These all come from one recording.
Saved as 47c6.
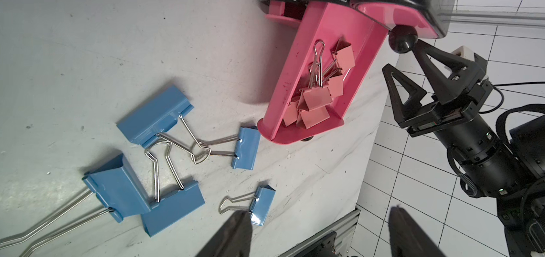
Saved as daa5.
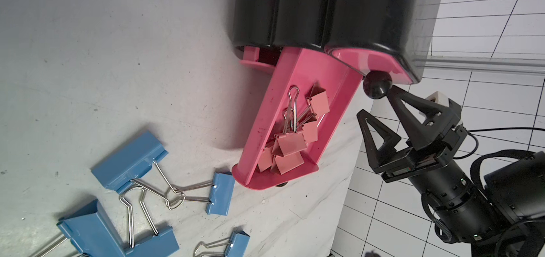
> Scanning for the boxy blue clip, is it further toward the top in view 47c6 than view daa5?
Yes.
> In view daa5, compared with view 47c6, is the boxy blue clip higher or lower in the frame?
Lower.
